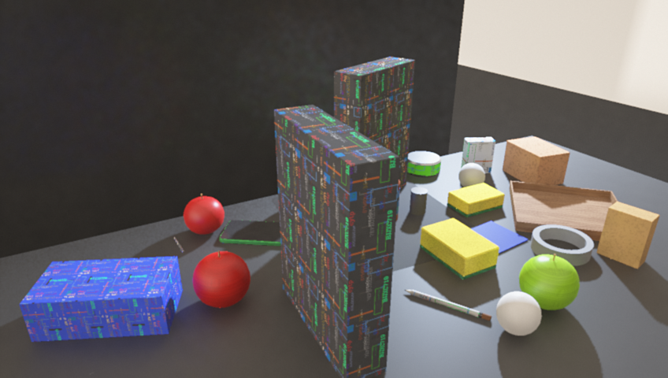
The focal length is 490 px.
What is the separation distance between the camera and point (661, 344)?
643 mm

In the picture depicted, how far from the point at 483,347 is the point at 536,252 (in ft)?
0.888

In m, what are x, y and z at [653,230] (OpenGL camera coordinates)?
(0.514, -0.067, -0.788)

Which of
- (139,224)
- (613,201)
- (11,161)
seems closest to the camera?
(613,201)

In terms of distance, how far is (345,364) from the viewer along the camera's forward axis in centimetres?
56.5

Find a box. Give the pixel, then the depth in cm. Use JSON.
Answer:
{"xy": [103, 298], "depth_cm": 62.7}

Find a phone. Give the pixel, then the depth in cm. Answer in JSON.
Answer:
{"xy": [251, 233], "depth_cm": 88.5}

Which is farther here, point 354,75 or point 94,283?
point 354,75

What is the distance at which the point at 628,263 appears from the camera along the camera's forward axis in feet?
2.654

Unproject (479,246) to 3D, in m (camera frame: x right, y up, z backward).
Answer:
(0.233, -0.093, -0.785)

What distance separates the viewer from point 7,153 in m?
1.073

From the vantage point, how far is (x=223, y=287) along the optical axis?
0.670 metres

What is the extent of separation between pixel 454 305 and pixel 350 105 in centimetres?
39.0

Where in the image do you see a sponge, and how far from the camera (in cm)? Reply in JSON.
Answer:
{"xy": [475, 200], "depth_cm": 96.0}

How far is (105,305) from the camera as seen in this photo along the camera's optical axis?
630mm

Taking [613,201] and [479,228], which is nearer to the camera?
[479,228]

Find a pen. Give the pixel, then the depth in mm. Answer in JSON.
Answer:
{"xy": [450, 305], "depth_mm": 706}

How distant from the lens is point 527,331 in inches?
24.99

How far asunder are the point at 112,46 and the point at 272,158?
1.650 feet

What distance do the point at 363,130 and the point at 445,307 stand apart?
35.3 cm

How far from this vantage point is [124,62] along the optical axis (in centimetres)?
112.2
